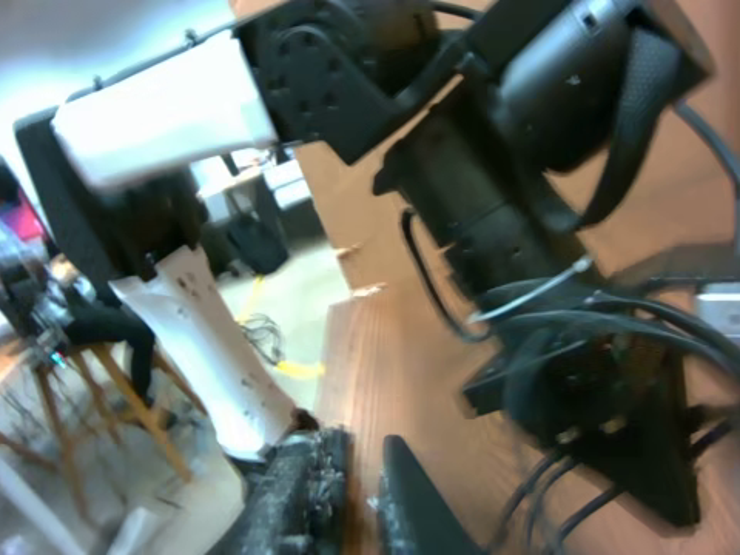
**Question:** Say which is nearer to the lens: pixel (14,403) or pixel (247,79). Reply in plain English.
**Answer:** Going with pixel (247,79).

**Question:** Compare the depth of pixel (474,219) and pixel (420,344). Which is farther? Reply in plain English.
**Answer:** Looks like pixel (420,344).

**Question:** Pixel (594,272) and pixel (31,480): which is further from the camera? Reply in plain English.
**Answer:** Pixel (31,480) is the more distant one.

**Question:** Tell me the distance from the viewpoint to pixel (170,406). Reply in plain English.
**Answer:** Maybe 228.3 centimeters.

**Question:** What's the length of the vector from pixel (474,219) to pixel (420,344)? Reply in plain English.
**Answer:** About 61.9 centimeters, straight-line.

